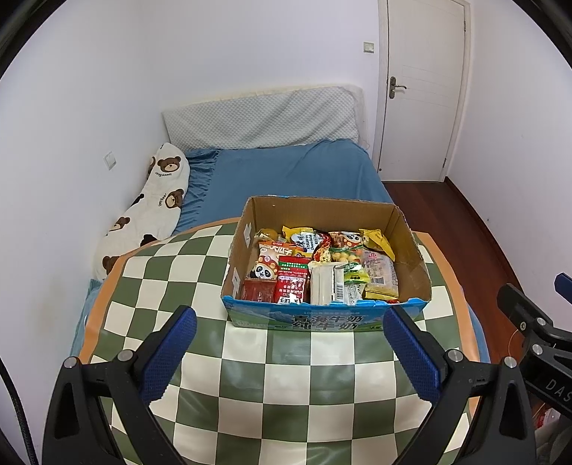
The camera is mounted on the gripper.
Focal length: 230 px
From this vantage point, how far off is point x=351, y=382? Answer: Around 32 centimetres
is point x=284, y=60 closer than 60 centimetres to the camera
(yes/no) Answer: No
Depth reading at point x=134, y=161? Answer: Around 122 centimetres
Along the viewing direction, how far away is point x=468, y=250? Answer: Around 139 centimetres
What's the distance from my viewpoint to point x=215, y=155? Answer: Around 163 centimetres
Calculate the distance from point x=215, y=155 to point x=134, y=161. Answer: Around 63 centimetres
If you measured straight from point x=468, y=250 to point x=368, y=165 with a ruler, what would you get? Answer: Around 109 centimetres
